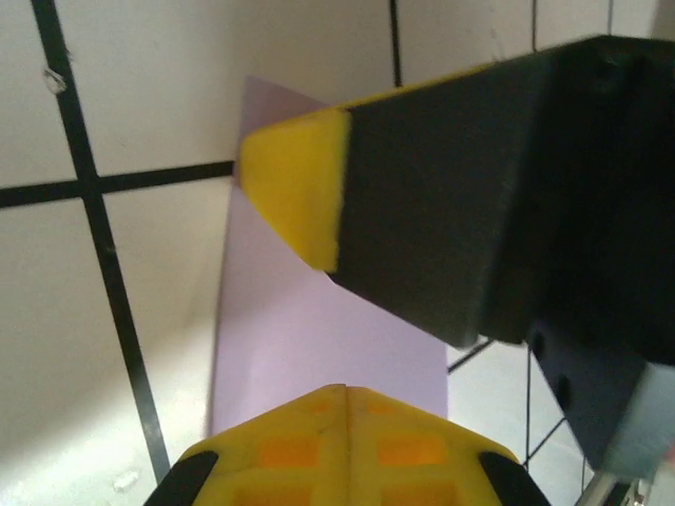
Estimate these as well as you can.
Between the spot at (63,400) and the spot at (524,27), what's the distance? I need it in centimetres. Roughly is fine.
22
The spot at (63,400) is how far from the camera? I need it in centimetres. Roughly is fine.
9
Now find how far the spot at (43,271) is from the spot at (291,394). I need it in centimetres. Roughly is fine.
8
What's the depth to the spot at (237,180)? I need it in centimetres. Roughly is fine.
11
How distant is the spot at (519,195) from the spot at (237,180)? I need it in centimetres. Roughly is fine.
7
